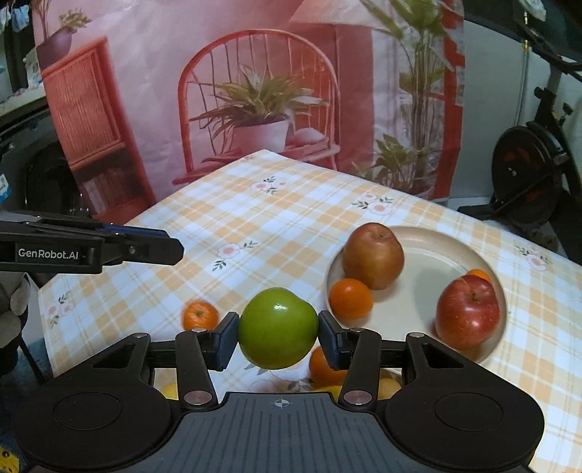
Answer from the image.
Would you say the green apple at (277, 328) is closer to the viewer than the plate at (429, 244), or farther from the viewer? Format: JSON
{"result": "closer"}
Is the measured width of the green apple at (277, 328) above 1.7cm? Format: JSON
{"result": true}
To drag the worktop at (291, 218) across to the green apple at (277, 328), does it go up or down in the image? Format: JSON
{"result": "down"}
To bring the green apple at (277, 328) to the plate at (429, 244), should the robot move it toward the left or the right side of the image? Format: JSON
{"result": "right"}
Imagine someone sliding the plate at (429, 244) over to the worktop at (291, 218). Right or left, in the image? Format: JSON
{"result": "left"}
